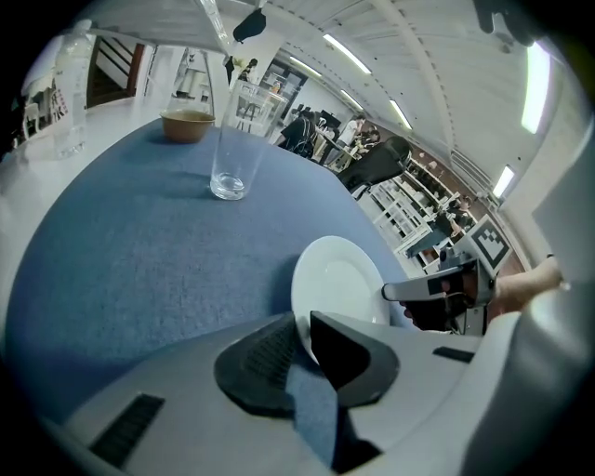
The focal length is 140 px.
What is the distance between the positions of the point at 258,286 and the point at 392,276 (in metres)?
0.267

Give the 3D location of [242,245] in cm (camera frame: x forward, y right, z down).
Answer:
(13.2, -5.7, 0.6)

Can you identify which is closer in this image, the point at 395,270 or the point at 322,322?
the point at 322,322

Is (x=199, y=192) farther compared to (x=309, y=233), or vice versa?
(x=309, y=233)

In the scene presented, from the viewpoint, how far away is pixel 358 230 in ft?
0.966

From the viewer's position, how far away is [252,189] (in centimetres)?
19.4

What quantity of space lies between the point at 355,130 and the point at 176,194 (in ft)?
13.181

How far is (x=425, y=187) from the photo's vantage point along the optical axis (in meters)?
2.973

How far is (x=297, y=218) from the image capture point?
20.6cm

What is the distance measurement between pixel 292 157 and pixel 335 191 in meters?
0.171

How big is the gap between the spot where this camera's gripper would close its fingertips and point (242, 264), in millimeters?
69

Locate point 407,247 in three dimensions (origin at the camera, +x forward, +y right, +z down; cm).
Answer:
(240.3, 217.6, 15.1)

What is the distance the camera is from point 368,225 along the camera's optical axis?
1.152 ft

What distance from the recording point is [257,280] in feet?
0.393

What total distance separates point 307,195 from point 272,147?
0.241 metres

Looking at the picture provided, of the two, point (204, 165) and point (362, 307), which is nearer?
point (362, 307)

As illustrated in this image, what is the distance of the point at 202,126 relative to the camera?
0.182 m

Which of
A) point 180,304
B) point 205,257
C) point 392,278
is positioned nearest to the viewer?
point 180,304

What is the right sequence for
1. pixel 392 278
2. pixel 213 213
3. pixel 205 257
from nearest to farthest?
pixel 205 257 < pixel 213 213 < pixel 392 278

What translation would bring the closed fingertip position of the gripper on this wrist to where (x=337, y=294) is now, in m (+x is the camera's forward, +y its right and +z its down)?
(0.033, 0.033, 0.005)

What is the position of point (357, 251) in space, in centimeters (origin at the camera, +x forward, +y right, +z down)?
(16.7, 7.2, 1.4)

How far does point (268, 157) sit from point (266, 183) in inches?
5.19

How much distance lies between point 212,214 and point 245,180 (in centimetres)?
5.6

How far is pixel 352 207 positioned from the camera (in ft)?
1.217

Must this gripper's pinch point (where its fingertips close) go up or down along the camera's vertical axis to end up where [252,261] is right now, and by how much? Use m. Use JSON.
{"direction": "up", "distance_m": 0.033}

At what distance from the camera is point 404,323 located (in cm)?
18.6

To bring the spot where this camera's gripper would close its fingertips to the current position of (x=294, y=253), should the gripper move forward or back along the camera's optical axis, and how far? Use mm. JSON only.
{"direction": "forward", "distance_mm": 51}
